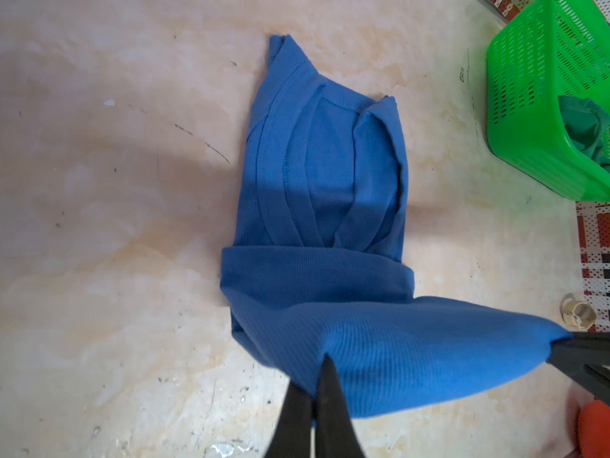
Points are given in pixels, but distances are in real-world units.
<question>How far are pixel (485, 231) and pixel (50, 173) from each other?</question>
<answer>476 millimetres.</answer>
<question>Depth ordering question: pixel (466, 434) in front of pixel (150, 208) relative to the camera? Yes or no?</question>
<answer>No.</answer>
<question>What's the z-distance of pixel (309, 152) from the camera?</question>
<answer>244 millimetres.</answer>
<question>What is the distance between the camera and pixel (414, 40)?</question>
<answer>336 millimetres.</answer>
<question>Tell me the distance between pixel (414, 40) and pixel (150, 208).</question>
<answer>369 millimetres.</answer>
<question>Can you measure pixel (43, 251) to pixel (466, 434)?</question>
<answer>454 millimetres.</answer>
<question>I wonder if pixel (50, 173) is further away from the camera than pixel (485, 231). Yes or no?</question>
<answer>No.</answer>
